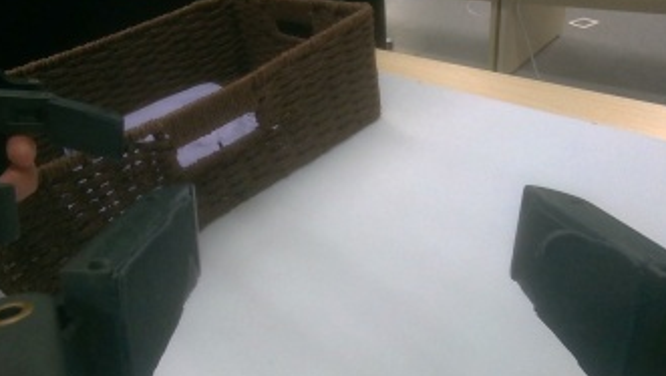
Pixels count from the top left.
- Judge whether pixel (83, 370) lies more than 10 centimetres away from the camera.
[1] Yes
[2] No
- [2]
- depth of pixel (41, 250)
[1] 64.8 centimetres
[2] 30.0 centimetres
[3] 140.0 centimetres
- [2]
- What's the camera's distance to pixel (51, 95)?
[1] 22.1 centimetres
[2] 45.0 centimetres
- [1]
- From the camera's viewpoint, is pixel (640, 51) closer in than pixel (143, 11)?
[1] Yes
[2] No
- [2]
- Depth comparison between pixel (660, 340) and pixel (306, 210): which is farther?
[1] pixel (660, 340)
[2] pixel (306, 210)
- [2]
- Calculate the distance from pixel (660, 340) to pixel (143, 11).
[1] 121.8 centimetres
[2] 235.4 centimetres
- [1]
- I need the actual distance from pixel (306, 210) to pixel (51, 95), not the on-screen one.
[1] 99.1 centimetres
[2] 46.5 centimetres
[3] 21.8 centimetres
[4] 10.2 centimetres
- [3]
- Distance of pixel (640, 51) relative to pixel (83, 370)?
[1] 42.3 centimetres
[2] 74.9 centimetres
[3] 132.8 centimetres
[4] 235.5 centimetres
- [4]
